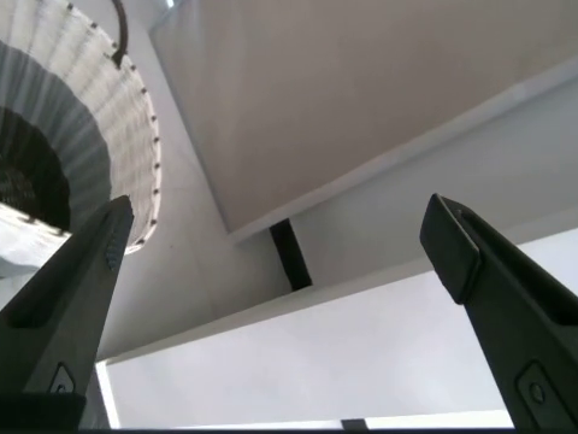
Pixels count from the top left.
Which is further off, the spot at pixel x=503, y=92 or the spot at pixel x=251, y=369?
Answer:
The spot at pixel x=503, y=92 is the farther one.
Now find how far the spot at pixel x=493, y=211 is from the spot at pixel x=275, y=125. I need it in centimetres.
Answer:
About 60.0 centimeters.
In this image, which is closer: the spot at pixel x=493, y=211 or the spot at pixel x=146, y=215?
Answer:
Should be the spot at pixel x=146, y=215.
